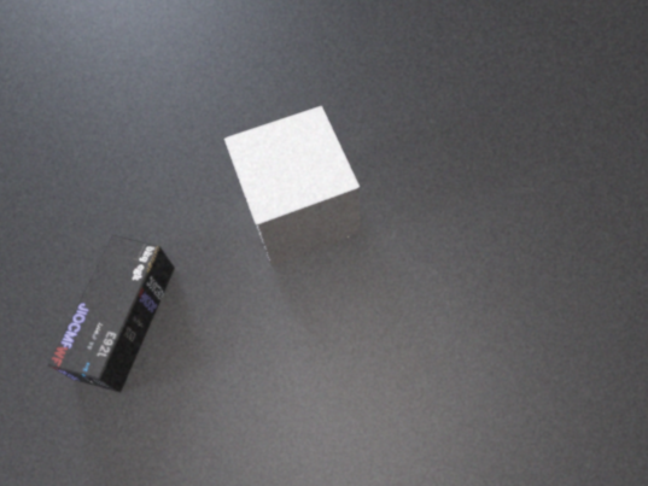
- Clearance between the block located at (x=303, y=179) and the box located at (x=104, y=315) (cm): 5.4
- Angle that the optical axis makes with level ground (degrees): 65
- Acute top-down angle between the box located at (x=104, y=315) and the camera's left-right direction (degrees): 74
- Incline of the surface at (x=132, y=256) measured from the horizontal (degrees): 0
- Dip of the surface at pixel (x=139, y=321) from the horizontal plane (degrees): 90
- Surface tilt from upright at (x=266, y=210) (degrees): 90
